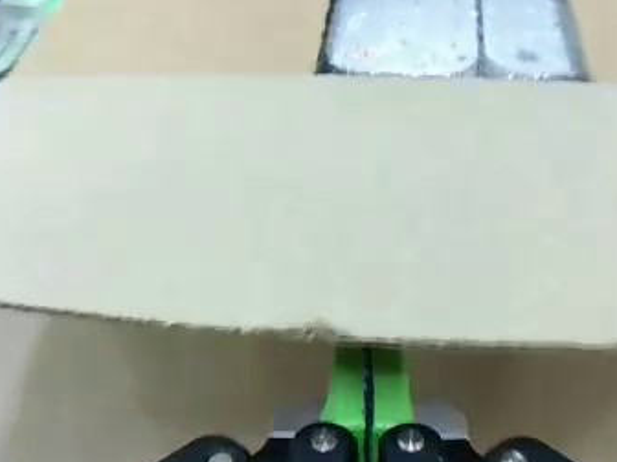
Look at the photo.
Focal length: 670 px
- depth reading for point [302, 19] (inches): 9.7
- point [533, 99] distance from lens (inches): 7.5
- depth of point [175, 169] (inches): 6.7
- farther object (point [272, 195] | point [140, 411]): point [140, 411]
